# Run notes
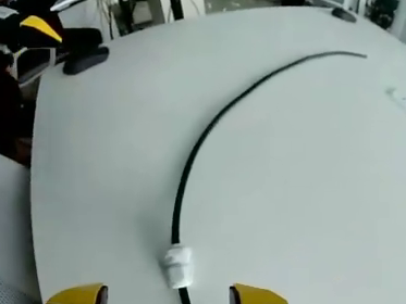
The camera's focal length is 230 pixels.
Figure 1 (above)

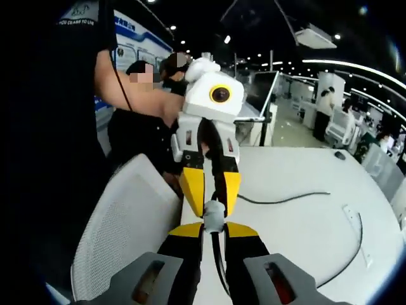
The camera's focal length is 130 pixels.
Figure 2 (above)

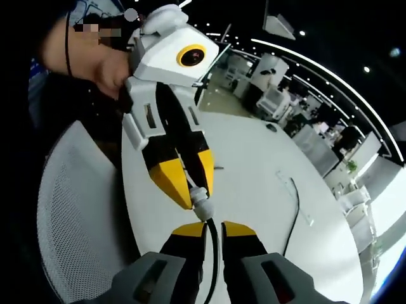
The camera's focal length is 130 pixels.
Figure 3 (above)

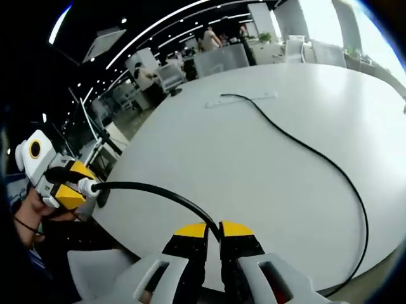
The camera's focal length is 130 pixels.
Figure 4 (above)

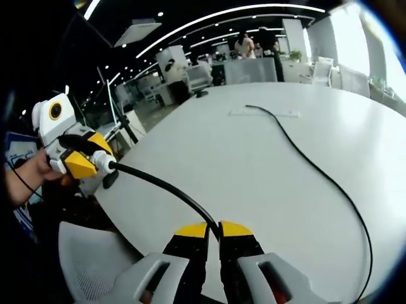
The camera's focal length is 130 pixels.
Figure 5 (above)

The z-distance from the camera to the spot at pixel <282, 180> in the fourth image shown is 0.236 m.
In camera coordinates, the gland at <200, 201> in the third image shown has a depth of 0.115 m.
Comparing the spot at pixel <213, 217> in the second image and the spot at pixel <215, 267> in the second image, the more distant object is the spot at pixel <215, 267> in the second image.
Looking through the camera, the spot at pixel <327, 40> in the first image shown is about 0.445 m away.
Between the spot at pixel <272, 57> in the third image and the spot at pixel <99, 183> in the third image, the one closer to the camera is the spot at pixel <99, 183> in the third image.
